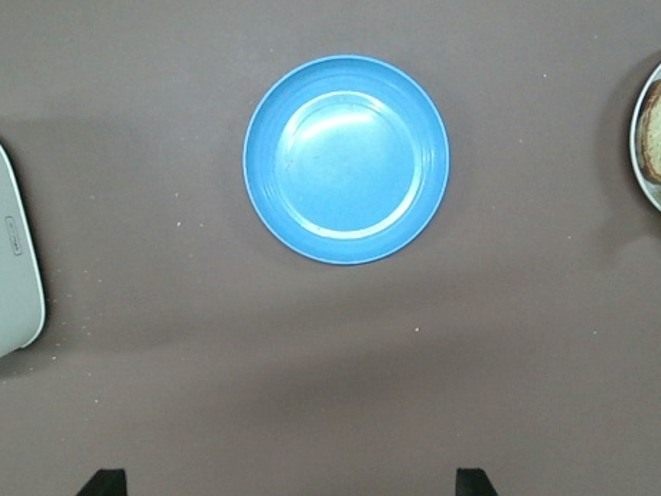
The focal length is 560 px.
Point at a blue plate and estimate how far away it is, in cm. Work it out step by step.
Position in the image: (347, 141)
Endpoints: (346, 56), (346, 263)
Apparent span = 263 - 56 = 207 px
True span ~ 19.9 cm
Distance from the camera = focal length * true span / apparent span = 560 * 19.9 / 207 = 53.8 cm
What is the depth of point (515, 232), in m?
0.576
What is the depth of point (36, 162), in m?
0.556
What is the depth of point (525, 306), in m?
0.589
